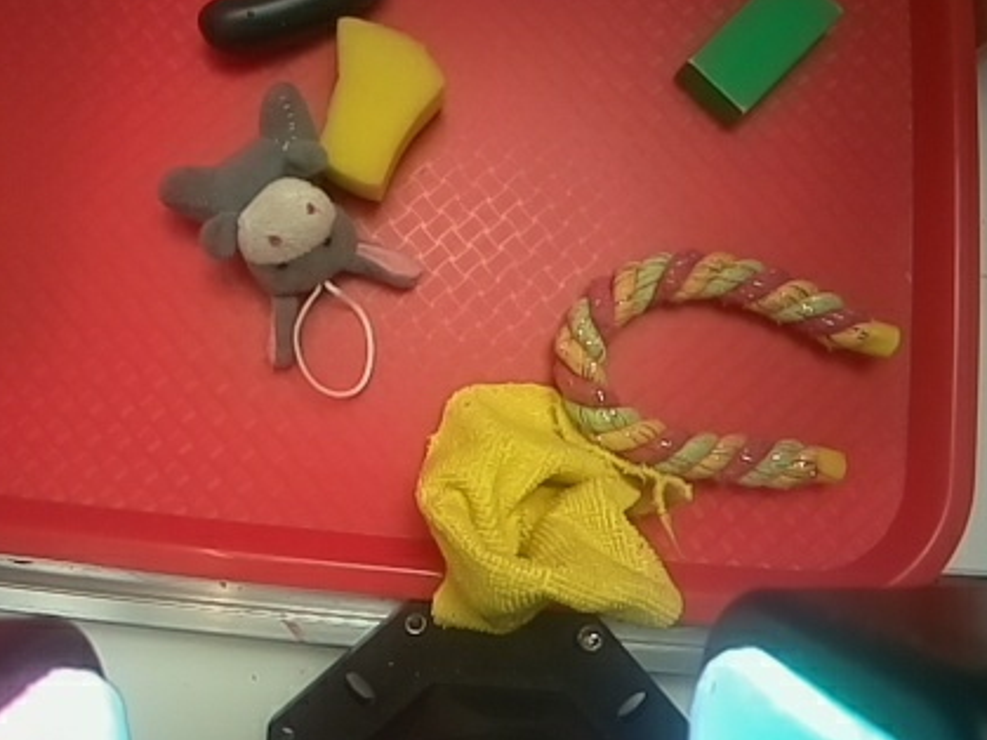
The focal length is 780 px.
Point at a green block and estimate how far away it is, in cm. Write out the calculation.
Pixel: (764, 41)
Opposite edges: (733, 18), (786, 72)
Span in pixels = sqrt((786 - 733)**2 + (72 - 18)**2) = 76 px
Physical span ~ 2.8 cm
Distance from the camera = focal length * physical span / span in pixels = 780 * 2.8 / 76 = 28.7 cm
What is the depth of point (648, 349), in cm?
28.3
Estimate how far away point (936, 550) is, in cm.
26.4
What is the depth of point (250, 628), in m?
0.280
